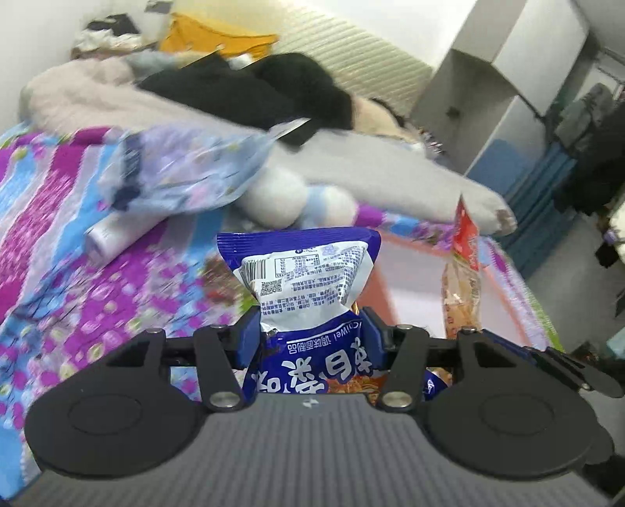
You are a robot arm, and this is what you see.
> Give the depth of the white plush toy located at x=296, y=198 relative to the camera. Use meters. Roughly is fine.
0.50 meters
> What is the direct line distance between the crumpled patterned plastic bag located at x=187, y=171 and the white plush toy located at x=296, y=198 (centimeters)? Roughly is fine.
19 centimeters
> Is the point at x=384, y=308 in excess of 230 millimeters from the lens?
Yes
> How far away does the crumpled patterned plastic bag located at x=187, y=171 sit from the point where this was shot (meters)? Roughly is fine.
0.41 meters
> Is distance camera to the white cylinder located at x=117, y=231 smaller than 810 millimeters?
Yes
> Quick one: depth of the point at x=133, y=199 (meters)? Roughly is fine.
0.33 meters
